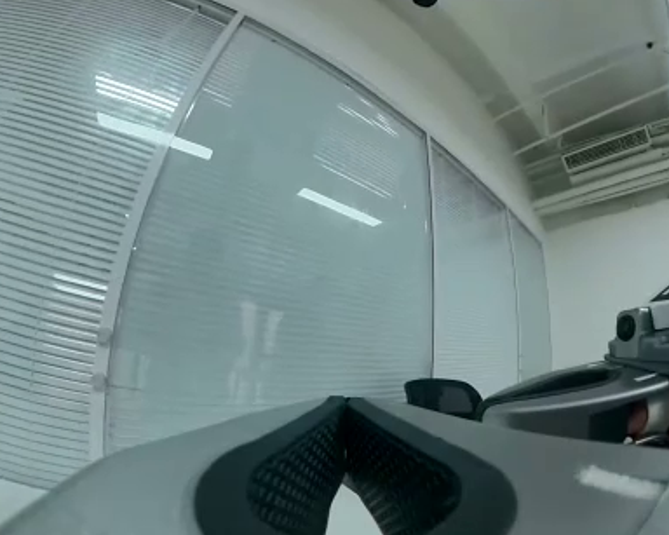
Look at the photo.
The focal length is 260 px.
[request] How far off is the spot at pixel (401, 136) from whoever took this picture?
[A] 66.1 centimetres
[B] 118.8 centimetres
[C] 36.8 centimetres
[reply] B
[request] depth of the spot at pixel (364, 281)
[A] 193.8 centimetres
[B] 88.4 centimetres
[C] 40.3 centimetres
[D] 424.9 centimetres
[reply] B
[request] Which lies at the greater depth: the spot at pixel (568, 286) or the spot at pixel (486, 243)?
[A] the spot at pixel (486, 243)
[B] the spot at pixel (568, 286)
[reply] B
